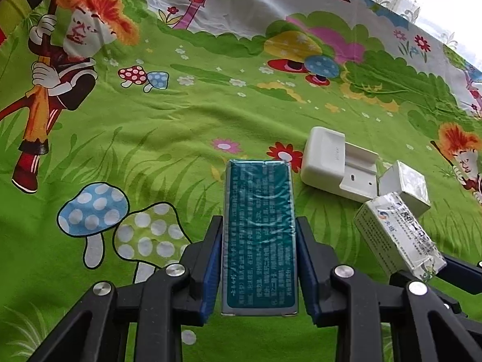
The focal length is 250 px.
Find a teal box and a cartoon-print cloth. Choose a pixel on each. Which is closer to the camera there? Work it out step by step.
Teal box: pixel (258, 253), depth ~ 9.5 cm
Cartoon-print cloth: pixel (84, 152), depth ~ 17.9 cm
Depths: 9.5 < 17.9
Closer: teal box
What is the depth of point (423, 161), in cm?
28.9
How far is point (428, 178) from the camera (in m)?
0.266
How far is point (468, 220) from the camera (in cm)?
23.5
